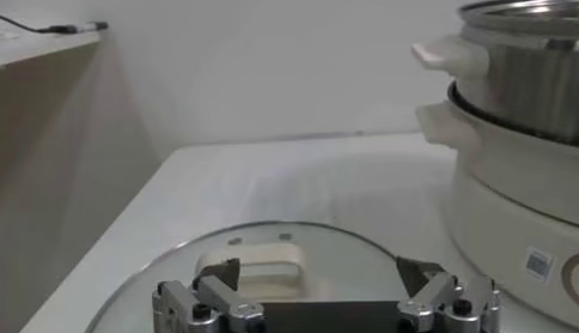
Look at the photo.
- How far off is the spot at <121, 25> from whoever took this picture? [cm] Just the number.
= 64.6
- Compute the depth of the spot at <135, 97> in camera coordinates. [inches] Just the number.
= 27.3
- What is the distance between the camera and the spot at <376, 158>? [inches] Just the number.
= 23.3
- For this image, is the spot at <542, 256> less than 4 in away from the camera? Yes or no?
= no
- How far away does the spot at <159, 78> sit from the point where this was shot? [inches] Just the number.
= 26.7
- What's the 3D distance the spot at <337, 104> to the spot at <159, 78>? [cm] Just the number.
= 30.7
